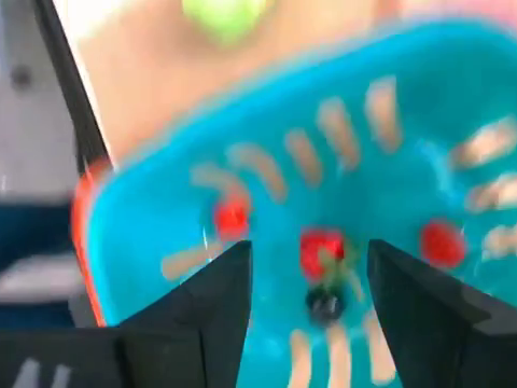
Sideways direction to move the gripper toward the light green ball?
left
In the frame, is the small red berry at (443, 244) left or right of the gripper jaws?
right
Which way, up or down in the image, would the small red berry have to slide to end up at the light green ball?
up
